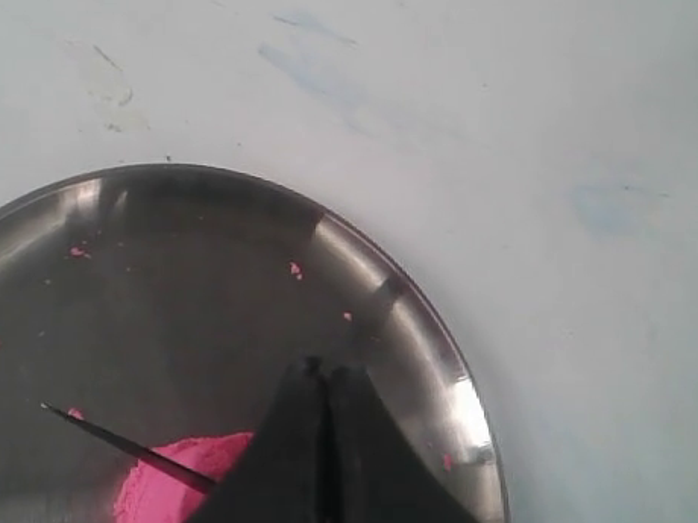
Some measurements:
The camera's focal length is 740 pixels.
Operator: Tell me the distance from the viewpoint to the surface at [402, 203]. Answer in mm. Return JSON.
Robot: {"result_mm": 420}
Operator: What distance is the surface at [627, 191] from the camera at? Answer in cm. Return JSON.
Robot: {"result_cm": 54}
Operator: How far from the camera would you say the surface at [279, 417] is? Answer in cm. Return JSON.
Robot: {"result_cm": 10}
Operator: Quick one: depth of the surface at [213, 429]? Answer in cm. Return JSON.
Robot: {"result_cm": 30}
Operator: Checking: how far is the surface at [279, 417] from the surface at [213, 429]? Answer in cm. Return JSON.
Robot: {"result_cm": 22}
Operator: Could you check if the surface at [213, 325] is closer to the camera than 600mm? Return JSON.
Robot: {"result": true}
